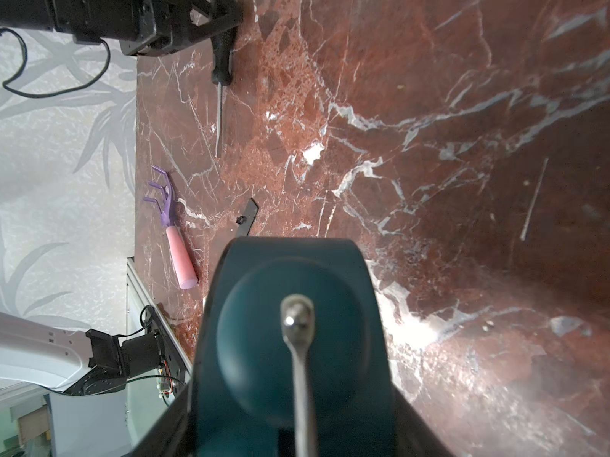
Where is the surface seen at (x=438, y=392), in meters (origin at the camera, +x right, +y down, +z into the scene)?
(0.077, 0.089, 0.154)

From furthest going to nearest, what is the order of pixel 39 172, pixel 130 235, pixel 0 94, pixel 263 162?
pixel 130 235 > pixel 39 172 > pixel 0 94 > pixel 263 162

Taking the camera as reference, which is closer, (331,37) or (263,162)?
(331,37)

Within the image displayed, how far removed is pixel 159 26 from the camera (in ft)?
0.634

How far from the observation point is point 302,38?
0.688 ft

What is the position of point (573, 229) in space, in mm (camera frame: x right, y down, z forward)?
(112, 0, 115)

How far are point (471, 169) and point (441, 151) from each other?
18 millimetres

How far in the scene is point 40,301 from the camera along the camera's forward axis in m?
0.579

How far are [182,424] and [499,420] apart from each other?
0.504 ft

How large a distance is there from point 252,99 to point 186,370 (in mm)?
411

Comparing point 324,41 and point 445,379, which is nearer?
point 445,379

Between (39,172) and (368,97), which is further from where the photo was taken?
(39,172)

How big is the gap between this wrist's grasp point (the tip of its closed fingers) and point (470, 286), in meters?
0.105

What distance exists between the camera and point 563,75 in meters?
0.115

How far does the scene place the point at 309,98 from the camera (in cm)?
20.8

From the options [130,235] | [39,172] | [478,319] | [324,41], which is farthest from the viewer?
[130,235]

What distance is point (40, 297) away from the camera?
1.899ft

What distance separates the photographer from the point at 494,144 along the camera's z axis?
0.429ft

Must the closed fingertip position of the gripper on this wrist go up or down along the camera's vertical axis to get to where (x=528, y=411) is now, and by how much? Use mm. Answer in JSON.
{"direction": "down", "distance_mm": 29}

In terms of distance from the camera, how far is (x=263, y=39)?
0.242 meters

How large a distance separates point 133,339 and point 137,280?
211 mm

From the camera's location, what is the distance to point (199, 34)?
229 mm

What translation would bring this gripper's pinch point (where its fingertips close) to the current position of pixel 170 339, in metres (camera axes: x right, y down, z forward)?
(-0.249, 0.143, 0.371)

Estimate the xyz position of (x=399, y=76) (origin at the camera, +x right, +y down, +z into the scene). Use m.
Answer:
(0.056, -0.085, 0.159)

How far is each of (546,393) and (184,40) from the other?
325 millimetres

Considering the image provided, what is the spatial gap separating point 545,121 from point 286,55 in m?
0.186

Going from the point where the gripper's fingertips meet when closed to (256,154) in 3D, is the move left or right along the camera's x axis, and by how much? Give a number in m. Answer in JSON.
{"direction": "left", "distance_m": 0.045}
